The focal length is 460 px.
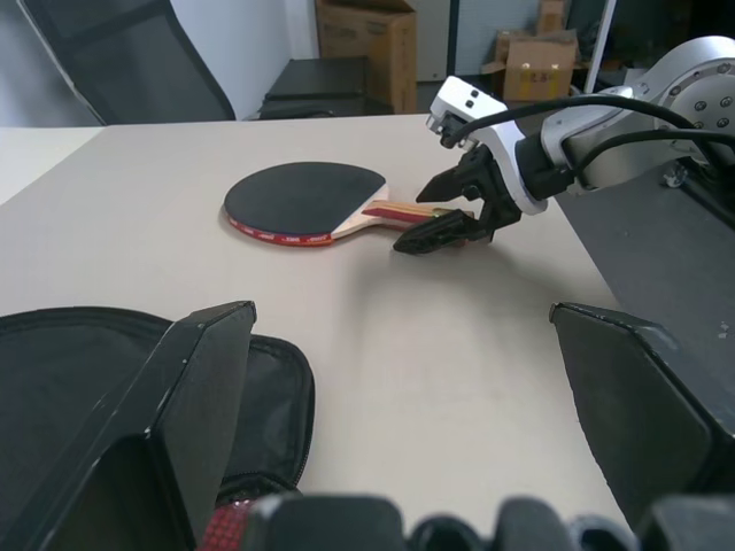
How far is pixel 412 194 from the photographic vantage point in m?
0.497

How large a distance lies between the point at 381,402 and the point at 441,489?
0.064 meters

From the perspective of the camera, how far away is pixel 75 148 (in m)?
0.684

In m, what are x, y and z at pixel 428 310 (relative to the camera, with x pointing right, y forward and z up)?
(0.049, 0.350, -0.029)

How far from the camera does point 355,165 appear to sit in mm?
540

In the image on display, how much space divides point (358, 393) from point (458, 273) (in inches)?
5.87

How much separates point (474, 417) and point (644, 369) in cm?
21.5

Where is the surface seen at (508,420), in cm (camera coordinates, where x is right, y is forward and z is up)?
(8.5, 26.7, -8.8)

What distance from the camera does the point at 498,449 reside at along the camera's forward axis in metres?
0.253

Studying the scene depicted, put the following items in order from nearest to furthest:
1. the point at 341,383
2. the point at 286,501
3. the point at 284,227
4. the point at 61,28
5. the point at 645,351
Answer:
the point at 286,501, the point at 645,351, the point at 341,383, the point at 284,227, the point at 61,28

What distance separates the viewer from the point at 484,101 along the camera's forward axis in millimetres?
336

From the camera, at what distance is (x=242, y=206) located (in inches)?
18.72

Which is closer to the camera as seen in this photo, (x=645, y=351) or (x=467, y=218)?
(x=645, y=351)

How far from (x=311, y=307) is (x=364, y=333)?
0.053 meters

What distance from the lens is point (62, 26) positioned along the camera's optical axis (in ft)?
2.770

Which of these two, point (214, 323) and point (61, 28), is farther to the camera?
point (61, 28)

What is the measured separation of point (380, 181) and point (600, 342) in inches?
17.08

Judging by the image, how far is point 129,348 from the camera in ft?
1.049

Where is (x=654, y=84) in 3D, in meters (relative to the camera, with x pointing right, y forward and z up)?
(0.182, 0.282, 0.118)

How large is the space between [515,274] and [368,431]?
0.629ft

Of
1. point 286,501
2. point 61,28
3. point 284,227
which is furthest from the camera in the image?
point 61,28

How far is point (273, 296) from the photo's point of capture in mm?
371
